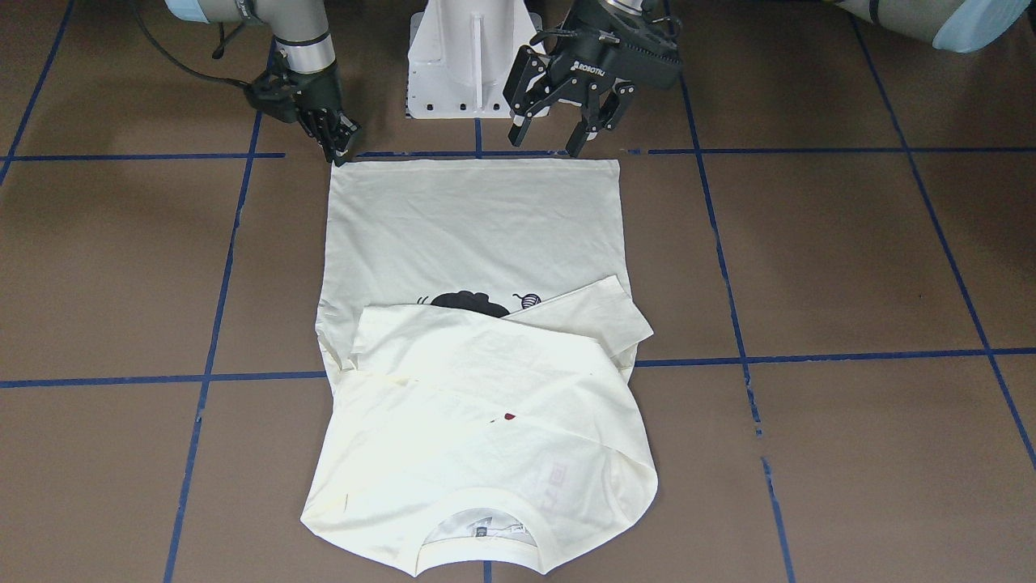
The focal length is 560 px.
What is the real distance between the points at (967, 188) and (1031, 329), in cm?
27.5
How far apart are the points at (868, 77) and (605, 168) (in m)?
0.606
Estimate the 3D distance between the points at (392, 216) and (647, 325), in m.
0.455
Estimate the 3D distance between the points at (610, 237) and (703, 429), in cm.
33.8
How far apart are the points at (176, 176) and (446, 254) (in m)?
0.488
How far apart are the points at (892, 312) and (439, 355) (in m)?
0.729
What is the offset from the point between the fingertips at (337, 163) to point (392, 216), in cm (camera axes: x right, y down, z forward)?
9.9, 9.3, -2.0
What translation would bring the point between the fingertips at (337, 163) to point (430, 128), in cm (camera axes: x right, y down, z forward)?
14.9, -7.9, 6.1
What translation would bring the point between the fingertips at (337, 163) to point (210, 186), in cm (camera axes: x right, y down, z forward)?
-21.0, 4.1, -1.1
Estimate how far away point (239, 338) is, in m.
0.838
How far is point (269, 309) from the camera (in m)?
0.855
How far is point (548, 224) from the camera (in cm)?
94.3
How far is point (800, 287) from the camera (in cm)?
91.9
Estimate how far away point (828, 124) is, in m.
1.070
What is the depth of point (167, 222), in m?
0.918
